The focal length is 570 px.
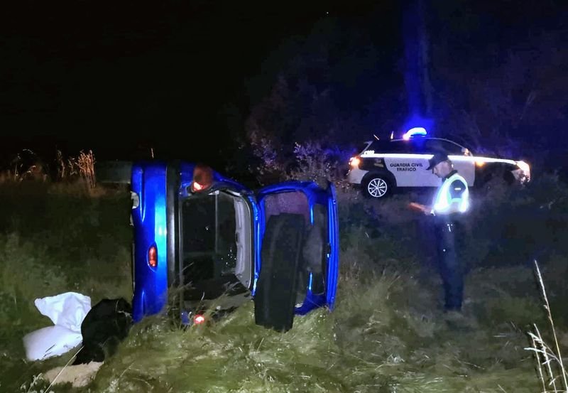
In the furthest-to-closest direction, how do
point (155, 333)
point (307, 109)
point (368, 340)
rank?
point (307, 109)
point (368, 340)
point (155, 333)

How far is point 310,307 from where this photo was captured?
4809mm

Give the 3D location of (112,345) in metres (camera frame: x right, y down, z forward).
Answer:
(-1.22, 1.06, 4.02)

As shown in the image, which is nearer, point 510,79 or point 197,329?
point 197,329

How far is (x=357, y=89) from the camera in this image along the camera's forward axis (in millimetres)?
19000

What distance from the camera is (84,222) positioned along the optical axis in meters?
7.28

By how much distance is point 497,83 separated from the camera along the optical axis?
1501cm

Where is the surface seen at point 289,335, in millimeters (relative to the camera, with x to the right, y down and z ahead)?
(40, 1039, 4250)

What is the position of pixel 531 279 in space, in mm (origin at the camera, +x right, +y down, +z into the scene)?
(2982, 1001, 6828)

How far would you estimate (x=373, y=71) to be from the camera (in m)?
19.3

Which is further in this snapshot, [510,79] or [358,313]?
[510,79]

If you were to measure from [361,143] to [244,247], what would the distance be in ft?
42.0

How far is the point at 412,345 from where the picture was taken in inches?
190

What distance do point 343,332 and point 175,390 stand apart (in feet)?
6.23

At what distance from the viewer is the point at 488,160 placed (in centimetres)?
1190

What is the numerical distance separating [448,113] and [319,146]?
379 cm

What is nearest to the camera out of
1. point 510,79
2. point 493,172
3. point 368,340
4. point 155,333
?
point 155,333

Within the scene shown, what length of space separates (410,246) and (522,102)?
866 centimetres

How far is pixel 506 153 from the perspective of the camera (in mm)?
13500

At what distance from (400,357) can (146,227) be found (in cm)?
220

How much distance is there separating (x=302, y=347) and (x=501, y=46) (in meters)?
14.2

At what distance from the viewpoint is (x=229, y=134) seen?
21.6 m
